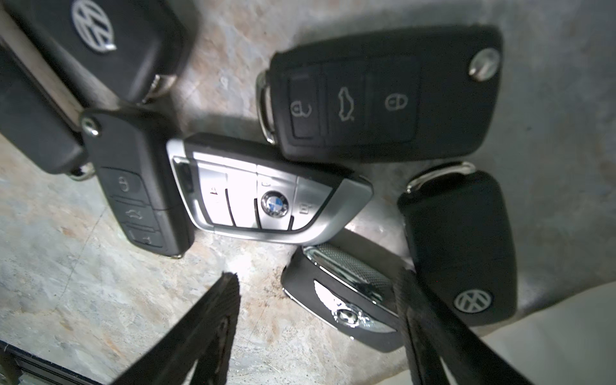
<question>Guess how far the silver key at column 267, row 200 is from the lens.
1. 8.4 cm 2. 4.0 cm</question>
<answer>1</answer>
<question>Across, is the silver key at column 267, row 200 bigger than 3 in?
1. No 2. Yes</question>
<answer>1</answer>
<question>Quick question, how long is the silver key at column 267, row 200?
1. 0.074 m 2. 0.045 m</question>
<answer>1</answer>
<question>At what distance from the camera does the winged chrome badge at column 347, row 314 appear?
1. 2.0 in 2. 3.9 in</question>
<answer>2</answer>
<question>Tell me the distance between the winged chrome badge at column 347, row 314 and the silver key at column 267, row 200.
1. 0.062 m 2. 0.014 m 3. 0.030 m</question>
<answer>1</answer>
